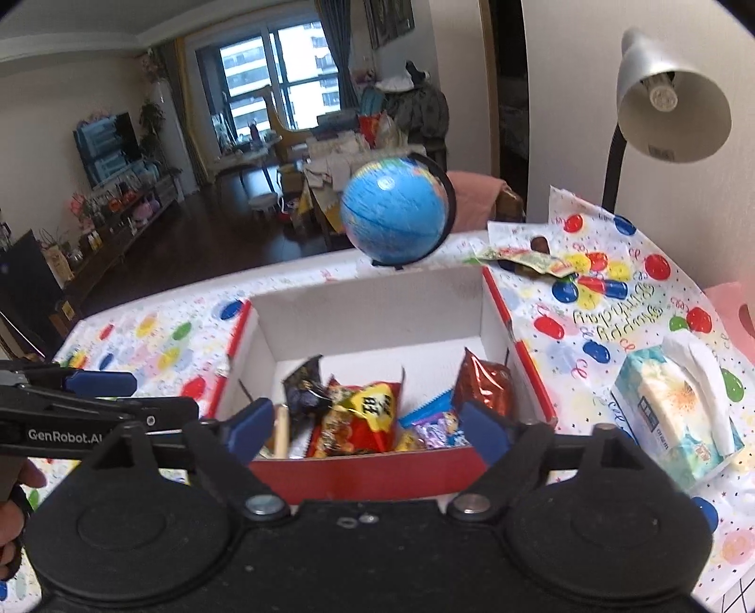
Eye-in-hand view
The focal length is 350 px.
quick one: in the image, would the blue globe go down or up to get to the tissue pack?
down
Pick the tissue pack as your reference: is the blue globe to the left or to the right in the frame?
left
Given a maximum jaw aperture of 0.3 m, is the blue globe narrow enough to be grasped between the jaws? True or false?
True.
